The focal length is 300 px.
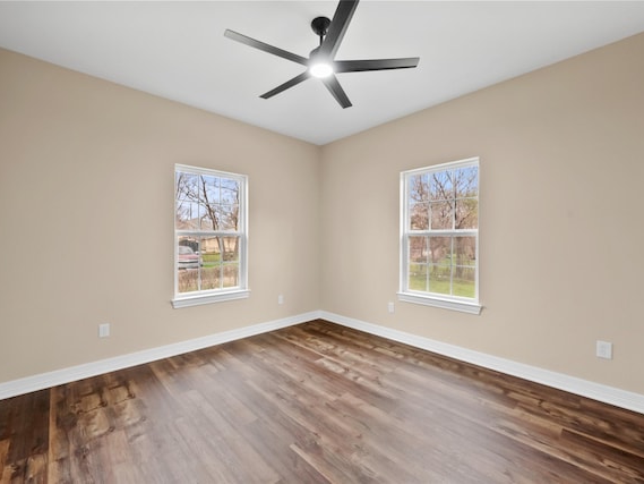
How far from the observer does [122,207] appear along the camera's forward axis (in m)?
2.86

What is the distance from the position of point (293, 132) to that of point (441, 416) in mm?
3624

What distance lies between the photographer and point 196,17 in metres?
2.02

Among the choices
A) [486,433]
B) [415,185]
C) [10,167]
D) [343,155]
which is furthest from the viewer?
[343,155]

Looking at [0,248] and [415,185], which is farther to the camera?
[415,185]

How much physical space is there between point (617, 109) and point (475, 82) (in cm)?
108

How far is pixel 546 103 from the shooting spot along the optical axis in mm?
2638

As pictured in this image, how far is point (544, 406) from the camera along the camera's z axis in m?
2.27

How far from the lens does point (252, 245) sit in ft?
12.8

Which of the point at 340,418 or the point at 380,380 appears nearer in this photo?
the point at 340,418

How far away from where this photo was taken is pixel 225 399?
7.59 feet

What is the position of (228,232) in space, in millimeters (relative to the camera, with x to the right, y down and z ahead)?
(-1176, -112, 3708)

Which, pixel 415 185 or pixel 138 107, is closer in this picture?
pixel 138 107

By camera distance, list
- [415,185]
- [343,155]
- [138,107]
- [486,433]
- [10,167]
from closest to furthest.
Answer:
[486,433], [10,167], [138,107], [415,185], [343,155]

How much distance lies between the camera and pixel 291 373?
2.78m

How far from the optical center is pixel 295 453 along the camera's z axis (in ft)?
5.73

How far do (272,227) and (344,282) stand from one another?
1307 millimetres

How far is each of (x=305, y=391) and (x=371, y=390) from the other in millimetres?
551

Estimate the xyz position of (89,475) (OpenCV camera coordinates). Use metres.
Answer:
(-1.23, 1.23, 1.55)

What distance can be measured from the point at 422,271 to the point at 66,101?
3.89 metres

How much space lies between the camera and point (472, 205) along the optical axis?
3158mm

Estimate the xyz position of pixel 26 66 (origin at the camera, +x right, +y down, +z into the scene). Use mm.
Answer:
(-2407, -1426, 2380)

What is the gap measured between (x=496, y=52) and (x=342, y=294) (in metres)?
3.18
